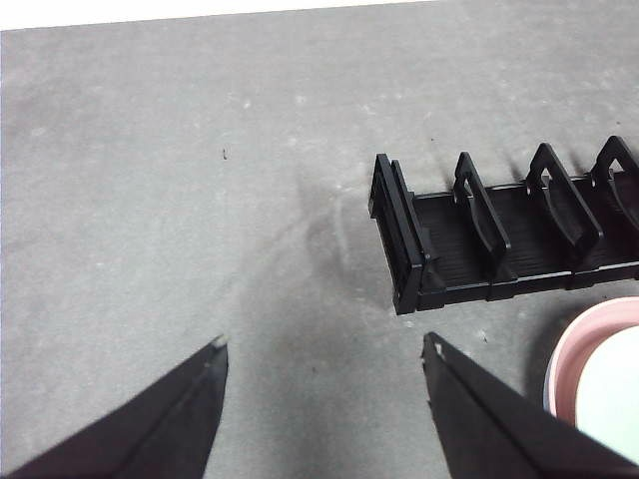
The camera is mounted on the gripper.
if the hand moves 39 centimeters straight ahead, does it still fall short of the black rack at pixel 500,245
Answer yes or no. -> No.
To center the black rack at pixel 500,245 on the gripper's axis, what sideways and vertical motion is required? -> Right: 13.5 centimeters and down: 5.8 centimeters.
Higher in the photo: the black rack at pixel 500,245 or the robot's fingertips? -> The black rack at pixel 500,245.
